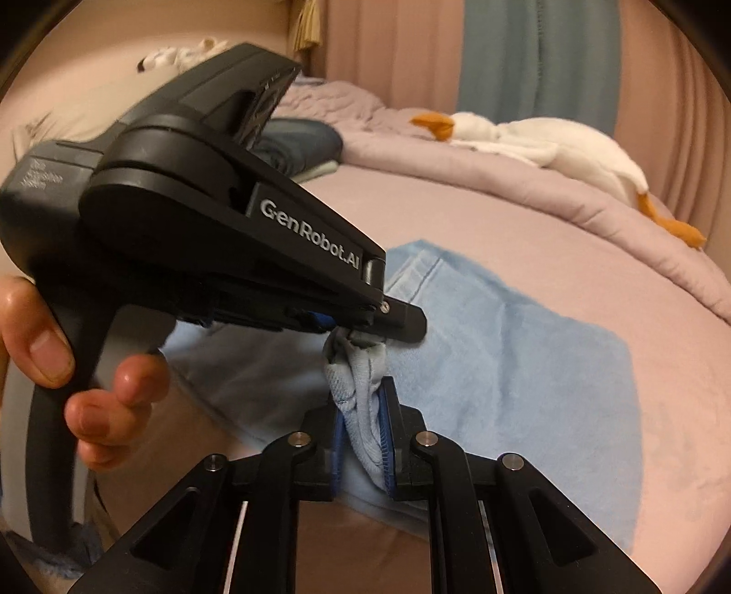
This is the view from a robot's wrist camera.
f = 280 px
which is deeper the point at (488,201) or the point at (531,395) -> Out of the point at (488,201) and the point at (531,395), the one further from the camera is the point at (488,201).
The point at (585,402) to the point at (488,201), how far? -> The point at (585,402) and the point at (488,201) are 40.7 centimetres apart.
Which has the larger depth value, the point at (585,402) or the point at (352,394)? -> Given the point at (585,402) and the point at (352,394), the farther one from the lens is the point at (585,402).
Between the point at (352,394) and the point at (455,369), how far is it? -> As the crow flies, the point at (455,369) to the point at (352,394) is 6.7 centimetres.
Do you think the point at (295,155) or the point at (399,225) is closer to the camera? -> Of the point at (295,155) and the point at (399,225), the shallower in depth is the point at (399,225).
